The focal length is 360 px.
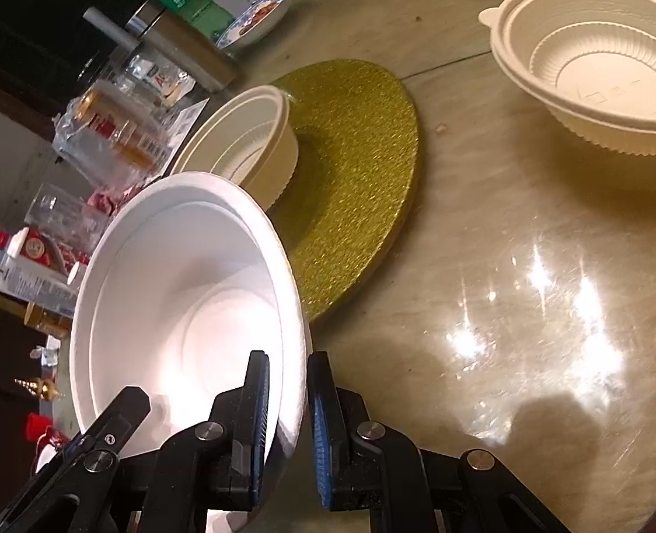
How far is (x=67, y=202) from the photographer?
426 mm

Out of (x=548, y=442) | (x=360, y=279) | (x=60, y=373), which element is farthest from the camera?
(x=60, y=373)

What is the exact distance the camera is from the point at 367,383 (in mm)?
207

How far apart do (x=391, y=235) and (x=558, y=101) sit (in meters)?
0.130

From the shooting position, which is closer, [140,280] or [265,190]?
[140,280]

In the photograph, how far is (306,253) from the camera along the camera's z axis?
0.823ft

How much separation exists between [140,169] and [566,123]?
0.530 meters

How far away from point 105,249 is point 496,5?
1.343ft

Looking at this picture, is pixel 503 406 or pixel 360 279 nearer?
pixel 503 406

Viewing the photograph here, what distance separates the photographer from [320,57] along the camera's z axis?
1.321 ft

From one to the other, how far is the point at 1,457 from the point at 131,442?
129.2cm

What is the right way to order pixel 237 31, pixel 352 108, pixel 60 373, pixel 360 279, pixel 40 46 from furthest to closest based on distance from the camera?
pixel 40 46 → pixel 237 31 → pixel 60 373 → pixel 352 108 → pixel 360 279

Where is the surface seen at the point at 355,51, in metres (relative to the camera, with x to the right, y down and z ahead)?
(0.039, -0.248, 0.365)

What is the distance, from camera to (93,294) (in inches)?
6.61

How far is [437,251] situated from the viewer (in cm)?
21.7

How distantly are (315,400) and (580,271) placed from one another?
16.0 centimetres

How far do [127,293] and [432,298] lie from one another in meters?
0.175

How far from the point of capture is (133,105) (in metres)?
0.468

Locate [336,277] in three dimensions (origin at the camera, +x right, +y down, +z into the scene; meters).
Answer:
(0.005, 0.007, 0.229)

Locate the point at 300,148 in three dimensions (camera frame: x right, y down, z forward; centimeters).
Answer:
(-2.3, -10.4, 30.5)

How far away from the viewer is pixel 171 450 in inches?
2.62

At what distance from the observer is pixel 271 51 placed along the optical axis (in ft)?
1.640

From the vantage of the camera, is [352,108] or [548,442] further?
[352,108]
